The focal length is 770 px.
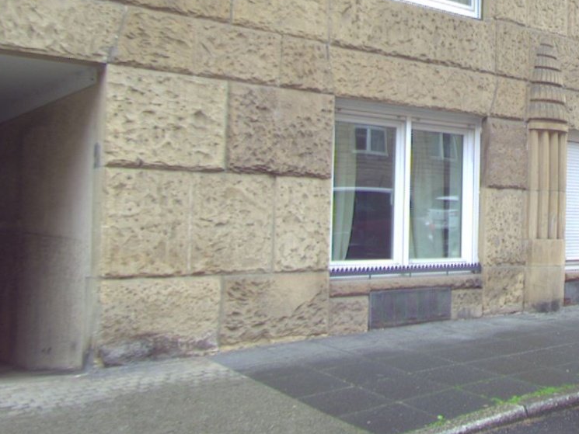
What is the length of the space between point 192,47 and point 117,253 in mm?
1718

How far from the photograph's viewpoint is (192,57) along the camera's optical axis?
6640 millimetres

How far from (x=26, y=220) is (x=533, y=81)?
221 inches

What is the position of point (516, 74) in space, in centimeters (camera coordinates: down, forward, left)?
(-158, 852, -259)

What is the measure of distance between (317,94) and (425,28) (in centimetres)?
150

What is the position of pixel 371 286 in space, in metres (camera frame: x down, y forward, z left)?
(0.65, 7.57, -0.82)

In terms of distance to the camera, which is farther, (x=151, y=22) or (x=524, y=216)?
(x=524, y=216)

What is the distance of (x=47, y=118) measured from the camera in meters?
7.90

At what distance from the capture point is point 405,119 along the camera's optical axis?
801 centimetres

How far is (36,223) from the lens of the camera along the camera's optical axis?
8112 millimetres

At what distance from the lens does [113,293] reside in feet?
20.9

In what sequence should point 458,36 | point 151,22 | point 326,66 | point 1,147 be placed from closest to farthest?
point 151,22 < point 326,66 < point 458,36 < point 1,147

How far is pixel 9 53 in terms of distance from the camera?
6342 millimetres

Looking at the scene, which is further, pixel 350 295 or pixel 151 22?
pixel 350 295

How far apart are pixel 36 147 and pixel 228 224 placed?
8.15 feet

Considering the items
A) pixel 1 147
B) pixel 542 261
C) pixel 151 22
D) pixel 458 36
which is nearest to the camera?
pixel 151 22

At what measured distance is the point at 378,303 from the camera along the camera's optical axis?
7.77m

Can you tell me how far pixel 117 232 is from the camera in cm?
640

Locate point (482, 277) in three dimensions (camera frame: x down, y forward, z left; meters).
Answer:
(0.65, 8.27, -2.10)

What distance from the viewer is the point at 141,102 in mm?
6437

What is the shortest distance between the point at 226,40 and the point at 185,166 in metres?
1.09

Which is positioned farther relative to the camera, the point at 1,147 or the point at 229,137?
the point at 1,147

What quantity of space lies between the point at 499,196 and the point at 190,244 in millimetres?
3588
